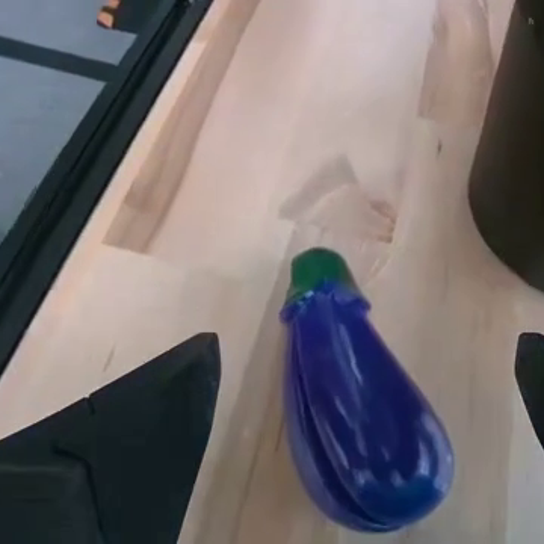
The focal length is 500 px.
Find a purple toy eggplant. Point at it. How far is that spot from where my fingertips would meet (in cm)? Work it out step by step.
Where the fingertips would meet: at (382, 354), depth: about 10.9 cm
Purple toy eggplant: at (357, 411), depth: about 11.1 cm
Ahead = object depth - fingertip depth = 11.1 - 10.9 = 0.2 cm
Right of the fingertips: about -0.5 cm
Down from the fingertips: about 1.3 cm
Distance = sqrt(ahead^2 + right^2 + down^2) = sqrt(0.2^2 + (-0.5)^2 + 1.3^2) = 1.4 cm
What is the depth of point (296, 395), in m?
0.118
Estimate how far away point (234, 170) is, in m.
0.173
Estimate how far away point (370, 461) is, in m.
0.106
